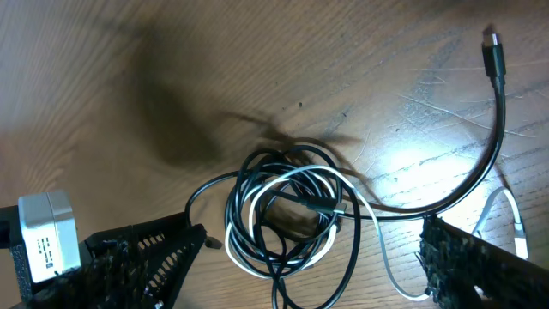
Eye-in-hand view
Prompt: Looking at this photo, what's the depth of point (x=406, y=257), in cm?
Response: It's about 23.9 cm away.

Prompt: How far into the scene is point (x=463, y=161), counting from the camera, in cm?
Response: It's about 19.2 cm away.

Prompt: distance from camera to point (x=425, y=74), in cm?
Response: Its depth is about 18.5 cm.

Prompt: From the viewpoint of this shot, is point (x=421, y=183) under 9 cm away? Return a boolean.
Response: False

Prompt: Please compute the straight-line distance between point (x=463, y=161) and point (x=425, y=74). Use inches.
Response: That's roughly 2.6 in.

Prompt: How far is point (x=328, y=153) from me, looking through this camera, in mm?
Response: That's 238 mm.

